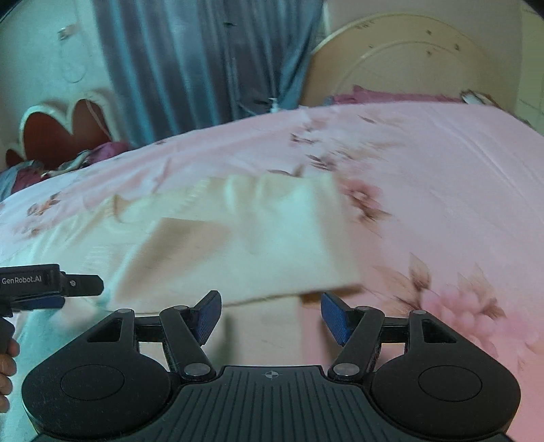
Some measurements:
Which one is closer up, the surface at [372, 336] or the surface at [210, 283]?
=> The closer one is the surface at [372, 336].
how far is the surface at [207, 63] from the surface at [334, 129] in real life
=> Close to 118.2 cm.
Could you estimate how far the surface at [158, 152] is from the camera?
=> About 43.5 cm.
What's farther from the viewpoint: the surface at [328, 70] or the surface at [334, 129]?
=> The surface at [328, 70] is further.
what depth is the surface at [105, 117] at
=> I'd estimate 131.2 cm.
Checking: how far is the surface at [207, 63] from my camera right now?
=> It's roughly 115.3 cm from the lens.
